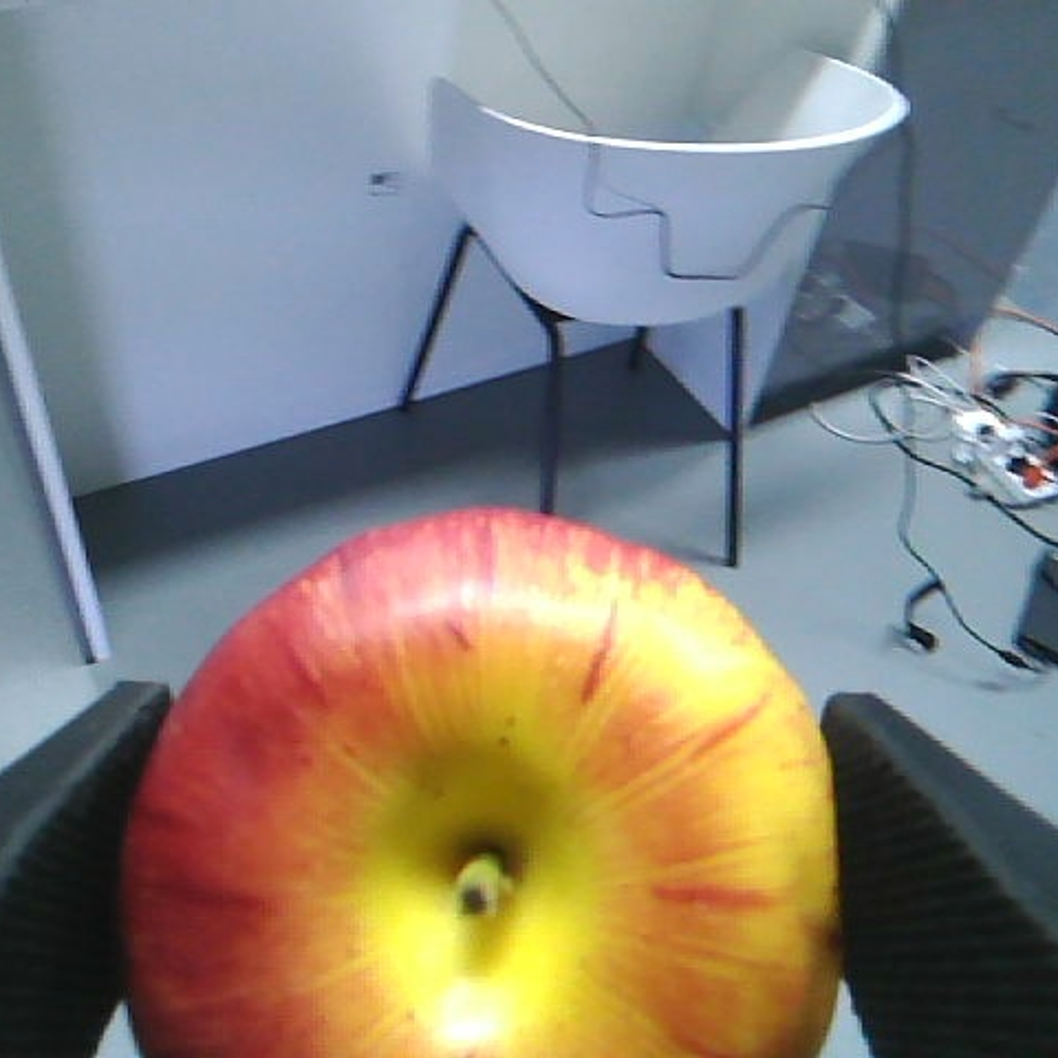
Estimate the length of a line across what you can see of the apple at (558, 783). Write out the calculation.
Real size ~ 6.8 cm
Opposite edges: (142, 783), (829, 783)
Size in the image = 829 - 142 = 687 px
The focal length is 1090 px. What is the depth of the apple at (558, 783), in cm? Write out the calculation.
Depth = focal length * real size / size in the image = 1090 * 6.8 / 687 = 10.8 cm
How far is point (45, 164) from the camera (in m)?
1.316
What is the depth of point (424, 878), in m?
0.105
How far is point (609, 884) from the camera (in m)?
0.103
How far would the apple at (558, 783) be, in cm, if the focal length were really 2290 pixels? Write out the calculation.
Depth = focal length * real size / size in the image = 2290 * 6.8 / 687 = 22.7 cm
